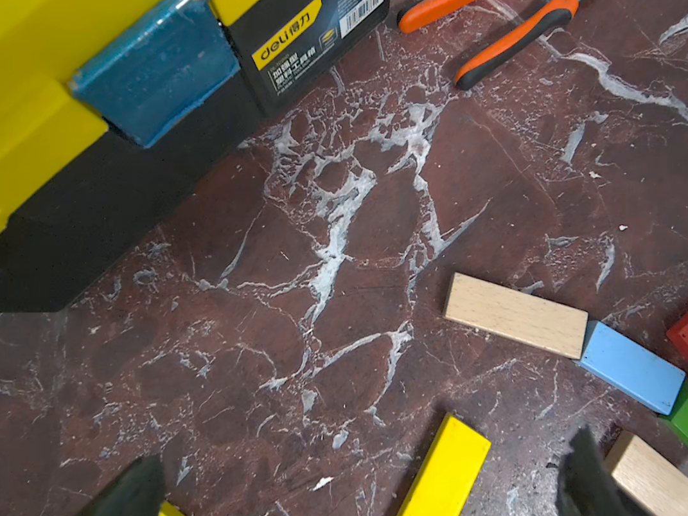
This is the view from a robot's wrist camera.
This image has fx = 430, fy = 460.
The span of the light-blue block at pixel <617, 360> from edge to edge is 3 centimetres.
